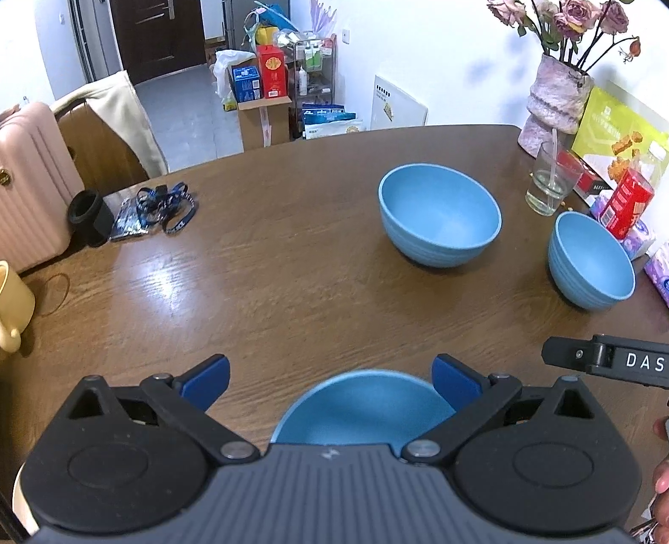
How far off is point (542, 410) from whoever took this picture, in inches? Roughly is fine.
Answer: 3
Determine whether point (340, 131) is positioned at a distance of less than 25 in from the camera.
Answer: No
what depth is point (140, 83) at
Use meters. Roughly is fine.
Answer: 3.40
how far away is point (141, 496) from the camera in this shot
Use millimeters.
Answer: 39
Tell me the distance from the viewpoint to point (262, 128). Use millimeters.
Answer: 1829
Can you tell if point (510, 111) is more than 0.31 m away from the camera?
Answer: Yes
